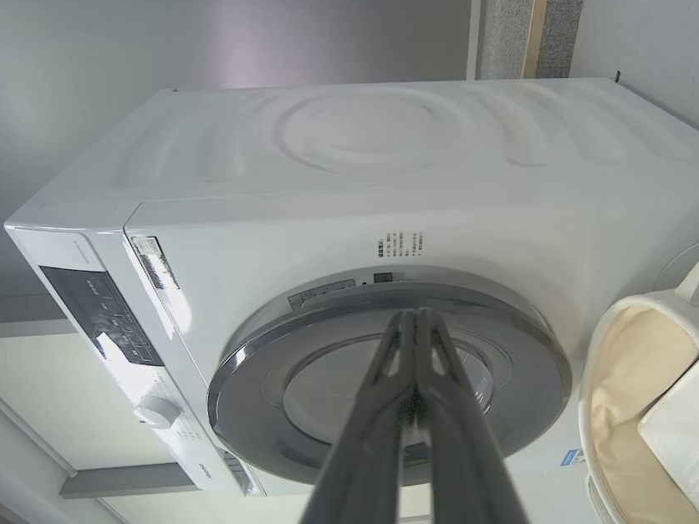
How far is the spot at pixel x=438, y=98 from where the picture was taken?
Approx. 0.653 m.
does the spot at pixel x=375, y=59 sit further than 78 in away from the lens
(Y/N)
N.
